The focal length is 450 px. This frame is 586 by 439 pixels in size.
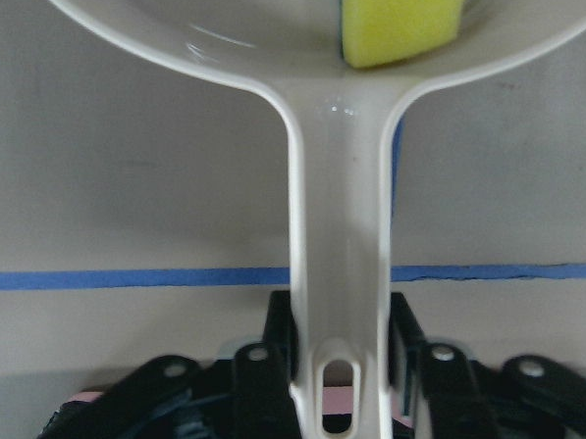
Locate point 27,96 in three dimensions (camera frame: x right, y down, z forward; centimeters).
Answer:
(-11.4, -5.3, 19.7)

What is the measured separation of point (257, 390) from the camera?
3.69 inches

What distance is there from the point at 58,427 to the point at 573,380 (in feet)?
0.349

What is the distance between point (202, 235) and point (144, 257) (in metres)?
0.030

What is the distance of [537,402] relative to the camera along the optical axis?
0.318 feet

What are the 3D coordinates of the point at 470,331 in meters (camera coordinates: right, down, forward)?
(0.095, 0.060, 0.240)

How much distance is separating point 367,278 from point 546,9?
0.105m

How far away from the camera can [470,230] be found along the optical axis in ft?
0.739

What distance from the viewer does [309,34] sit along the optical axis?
0.178 m

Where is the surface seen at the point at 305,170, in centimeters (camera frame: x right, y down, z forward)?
(0.4, -1.5, 13.8)

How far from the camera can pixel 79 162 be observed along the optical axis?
0.674 ft

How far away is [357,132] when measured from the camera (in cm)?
13.7

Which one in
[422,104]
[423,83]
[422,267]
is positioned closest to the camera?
[423,83]

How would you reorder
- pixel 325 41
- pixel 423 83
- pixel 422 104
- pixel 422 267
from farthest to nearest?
1. pixel 422 267
2. pixel 422 104
3. pixel 325 41
4. pixel 423 83

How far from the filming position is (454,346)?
4.39 inches

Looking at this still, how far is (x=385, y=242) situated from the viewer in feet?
0.451

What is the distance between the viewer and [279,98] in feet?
0.445

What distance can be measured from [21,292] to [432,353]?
199 mm

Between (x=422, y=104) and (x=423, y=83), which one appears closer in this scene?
(x=423, y=83)

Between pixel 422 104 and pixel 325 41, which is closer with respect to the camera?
pixel 325 41

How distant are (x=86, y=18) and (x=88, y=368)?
174 millimetres

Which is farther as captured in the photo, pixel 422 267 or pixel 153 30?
pixel 422 267

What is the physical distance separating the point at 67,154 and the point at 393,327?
16.0 cm
